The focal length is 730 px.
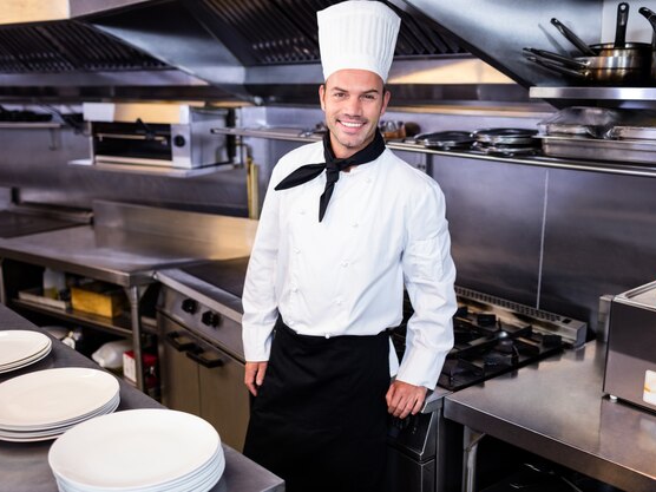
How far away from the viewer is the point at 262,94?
3567 mm

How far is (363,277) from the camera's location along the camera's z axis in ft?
6.36

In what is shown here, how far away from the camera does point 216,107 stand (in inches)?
138

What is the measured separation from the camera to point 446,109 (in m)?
2.71

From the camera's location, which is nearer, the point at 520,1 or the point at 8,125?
the point at 520,1

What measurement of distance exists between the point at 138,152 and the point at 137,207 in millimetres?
443

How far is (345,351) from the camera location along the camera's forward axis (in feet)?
6.48

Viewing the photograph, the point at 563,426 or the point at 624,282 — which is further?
the point at 624,282

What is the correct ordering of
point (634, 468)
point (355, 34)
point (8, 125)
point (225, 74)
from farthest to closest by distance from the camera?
1. point (8, 125)
2. point (225, 74)
3. point (355, 34)
4. point (634, 468)

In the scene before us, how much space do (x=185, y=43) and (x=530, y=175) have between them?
176 centimetres

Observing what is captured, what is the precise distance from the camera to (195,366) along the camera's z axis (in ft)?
9.57

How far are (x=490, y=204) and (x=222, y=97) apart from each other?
1.68m

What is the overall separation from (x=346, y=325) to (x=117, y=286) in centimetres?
205

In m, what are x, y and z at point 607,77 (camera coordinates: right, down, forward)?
(0.71, -0.43, 1.86)

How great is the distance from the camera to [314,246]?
6.51 ft

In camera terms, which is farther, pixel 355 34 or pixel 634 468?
pixel 355 34

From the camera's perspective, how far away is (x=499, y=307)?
252cm

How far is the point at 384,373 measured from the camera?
2.01 metres

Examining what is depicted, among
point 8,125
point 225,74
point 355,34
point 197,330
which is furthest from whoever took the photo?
point 8,125

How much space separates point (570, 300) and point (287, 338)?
1003mm

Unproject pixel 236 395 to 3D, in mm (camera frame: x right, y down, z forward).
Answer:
(-333, 547, 2682)

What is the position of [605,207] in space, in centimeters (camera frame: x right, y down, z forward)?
(88, -12, 230)

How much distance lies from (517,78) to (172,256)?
1.96 metres
